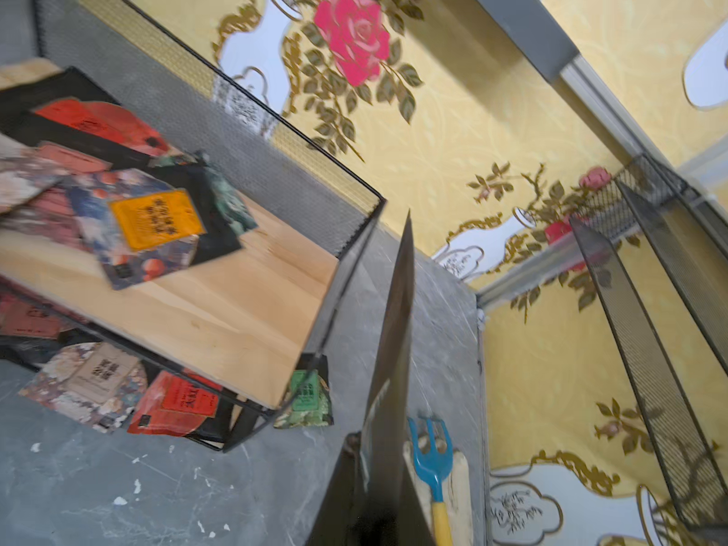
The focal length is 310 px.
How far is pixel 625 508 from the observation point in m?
0.420

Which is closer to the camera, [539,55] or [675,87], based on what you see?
[539,55]

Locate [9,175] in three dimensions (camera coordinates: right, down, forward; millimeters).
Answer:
(-225, -57, 196)

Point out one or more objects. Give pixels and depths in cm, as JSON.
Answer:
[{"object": "tea bag", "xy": [307, 393], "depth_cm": 40.5}, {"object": "shelf", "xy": [226, 321], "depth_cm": 22.9}]

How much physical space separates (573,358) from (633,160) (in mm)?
347

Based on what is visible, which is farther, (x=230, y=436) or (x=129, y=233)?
(x=230, y=436)

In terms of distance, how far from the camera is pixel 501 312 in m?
0.756

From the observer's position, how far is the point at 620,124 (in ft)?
1.676

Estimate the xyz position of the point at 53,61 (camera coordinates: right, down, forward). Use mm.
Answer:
(-255, -161, 253)

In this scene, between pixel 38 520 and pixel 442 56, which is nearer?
pixel 38 520

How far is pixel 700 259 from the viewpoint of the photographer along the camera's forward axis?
47.4 centimetres

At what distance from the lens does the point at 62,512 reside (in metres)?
0.252

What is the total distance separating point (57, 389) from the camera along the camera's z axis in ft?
0.895

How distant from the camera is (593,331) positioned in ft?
1.894

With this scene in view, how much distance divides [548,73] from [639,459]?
50.9 centimetres

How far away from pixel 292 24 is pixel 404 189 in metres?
0.328

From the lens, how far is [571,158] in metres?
0.569

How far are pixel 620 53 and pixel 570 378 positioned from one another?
498 mm
